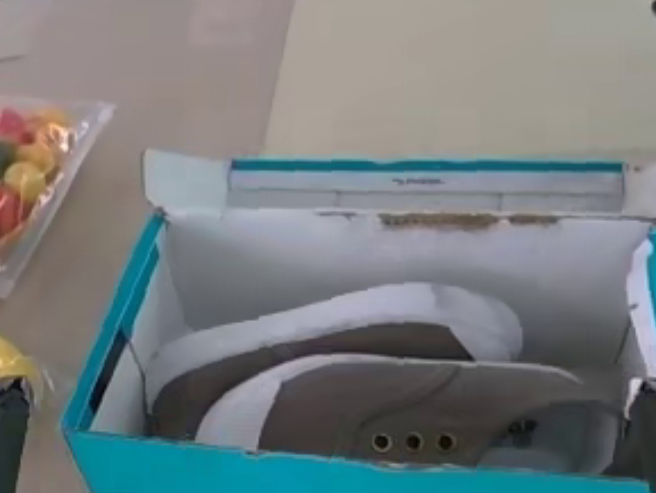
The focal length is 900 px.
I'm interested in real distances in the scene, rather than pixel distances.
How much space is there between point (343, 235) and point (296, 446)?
0.09 m

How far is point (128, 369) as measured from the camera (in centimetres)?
34.8

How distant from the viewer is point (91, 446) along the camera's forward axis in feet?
0.99

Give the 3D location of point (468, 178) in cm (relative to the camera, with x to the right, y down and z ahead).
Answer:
(5.8, -2.7, 38.4)

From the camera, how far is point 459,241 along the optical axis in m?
0.37

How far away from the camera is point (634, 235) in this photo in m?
0.36

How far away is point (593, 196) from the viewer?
0.37 meters

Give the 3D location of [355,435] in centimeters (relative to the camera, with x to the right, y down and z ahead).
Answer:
(1.0, 7.2, 33.5)

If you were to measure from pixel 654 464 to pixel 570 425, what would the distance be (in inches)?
9.15

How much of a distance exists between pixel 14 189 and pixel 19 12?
0.33 m

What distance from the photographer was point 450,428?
33.0 cm

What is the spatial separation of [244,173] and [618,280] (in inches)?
6.42

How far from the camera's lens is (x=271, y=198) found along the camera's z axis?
1.303ft

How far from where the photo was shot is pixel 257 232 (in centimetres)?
38.5

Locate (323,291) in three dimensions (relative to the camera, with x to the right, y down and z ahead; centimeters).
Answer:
(-0.2, 2.1, 39.9)

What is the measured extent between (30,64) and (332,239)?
409mm

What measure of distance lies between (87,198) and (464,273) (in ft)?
0.89

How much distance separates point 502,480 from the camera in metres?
0.28
